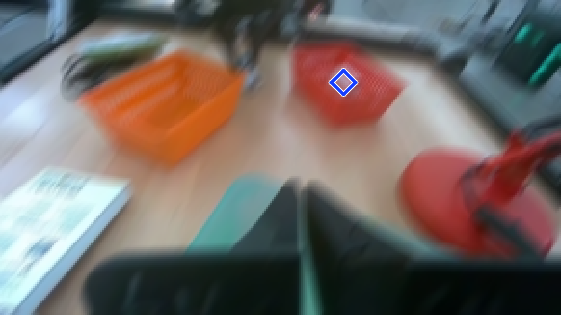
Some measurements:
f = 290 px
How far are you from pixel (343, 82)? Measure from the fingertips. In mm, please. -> Distance is 346 millimeters.
